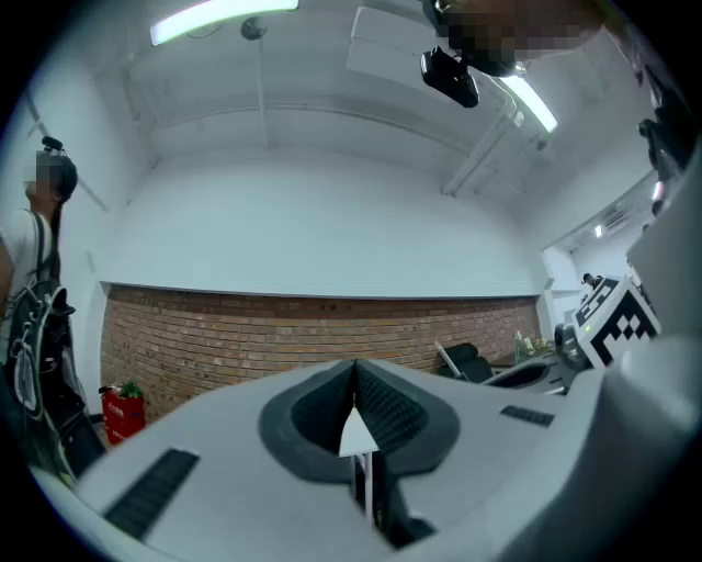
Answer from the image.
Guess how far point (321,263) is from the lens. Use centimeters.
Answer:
111.0 centimeters.
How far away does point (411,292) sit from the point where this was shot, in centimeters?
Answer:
118.4 centimeters.
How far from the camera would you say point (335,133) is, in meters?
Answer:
1.411 meters.
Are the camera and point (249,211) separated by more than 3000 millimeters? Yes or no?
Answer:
No.
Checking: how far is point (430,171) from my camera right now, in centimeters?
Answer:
183.1 centimeters.
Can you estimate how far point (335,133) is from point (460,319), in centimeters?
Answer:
225.7 centimeters.
